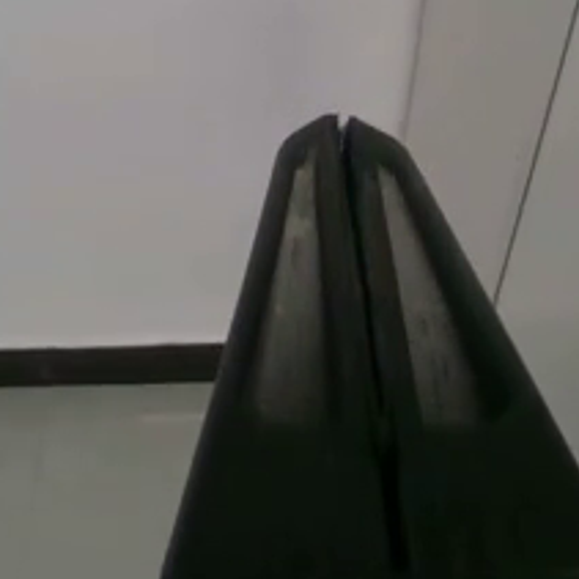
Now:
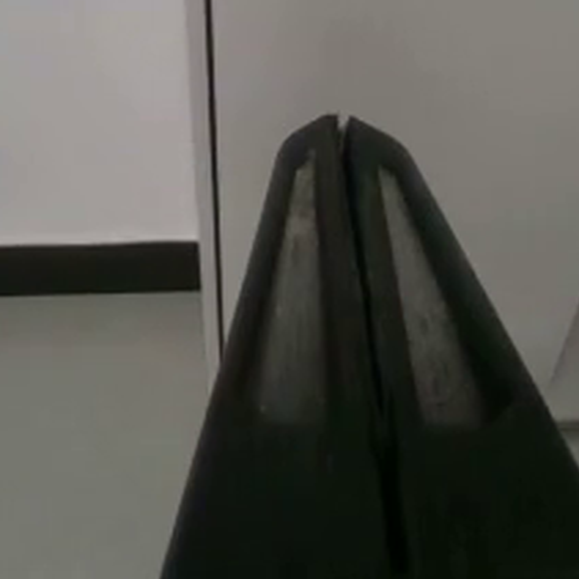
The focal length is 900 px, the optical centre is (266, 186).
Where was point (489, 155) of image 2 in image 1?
out of view
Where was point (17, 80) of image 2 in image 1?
[242, 221]
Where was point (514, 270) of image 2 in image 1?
out of view
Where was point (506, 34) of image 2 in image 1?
out of view
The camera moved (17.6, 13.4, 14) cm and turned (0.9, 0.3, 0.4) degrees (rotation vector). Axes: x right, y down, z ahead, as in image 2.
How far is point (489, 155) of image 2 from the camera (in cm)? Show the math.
In image 1: out of view, so can't triangulate
Depth: about 47.7 cm
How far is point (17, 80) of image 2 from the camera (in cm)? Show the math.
In image 1: (242, 221)
Lens distortion: small
Corrected for the turn = (242, 221) rotated by (-0.9, -0.3, -0.4) degrees = (238, 235)
Shift in x = 238 - 17 = 221 px
Pixels from centre = 238 - 266 = -28 px
Depth = (focal length * move right - pixels from centre * move ahead) / shift = (900 * 17.6 - (-28) * 14) / 221 = (15840 - (-392)) / 221 = 16232 / 221 = 73.4 cm
